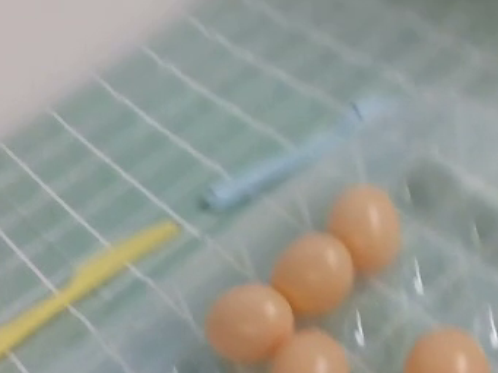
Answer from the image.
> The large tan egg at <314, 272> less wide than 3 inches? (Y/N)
Y
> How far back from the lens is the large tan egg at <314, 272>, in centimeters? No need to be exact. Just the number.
51
